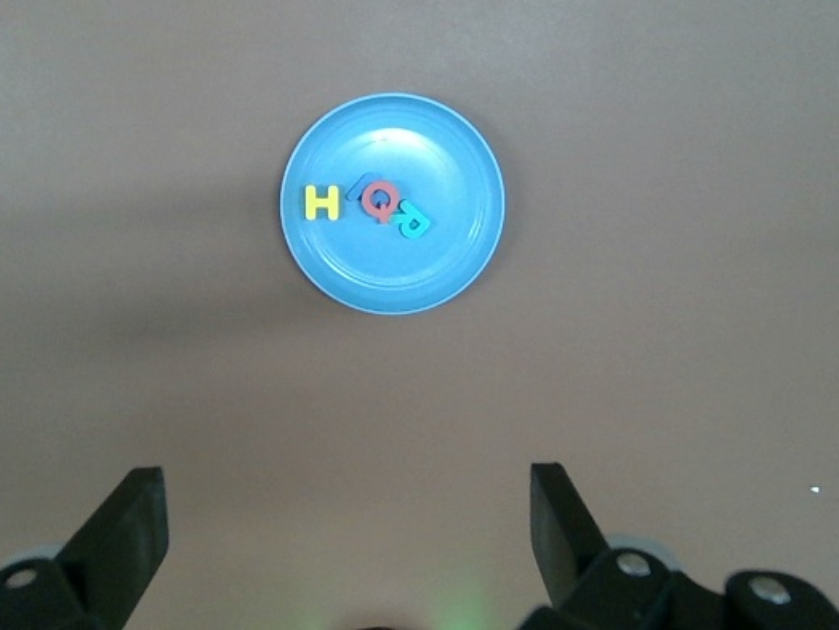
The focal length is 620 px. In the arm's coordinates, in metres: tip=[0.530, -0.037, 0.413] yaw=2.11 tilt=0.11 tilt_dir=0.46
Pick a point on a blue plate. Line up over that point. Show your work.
Blue plate: at (393, 189)
Spot straight below the gripper: (378, 215)
Error right in the image ≈ 0.013 m
Error up in the image ≈ 0.022 m
Image right, in the arm's axes = (cos(yaw), sin(yaw)) = (cos(2.11), sin(2.11)) = (-0.513, 0.858)
Image up, in the arm's axes = (-sin(yaw), cos(yaw)) = (-0.858, -0.513)
Move = error right × image right + error up × image up = 0.013 × (-0.513, 0.858) + 0.022 × (-0.858, -0.513) = (-0.026, 0.000) m
New position = tip + move = (0.530, -0.037) + (-0.026, 0.000) = (0.504, -0.037) m
Distance to move = √((-0.026)² + 0.000²) = 0.026 m
Already lined up (within 0.02 m)? 0.026 ≥ 0.02, so no
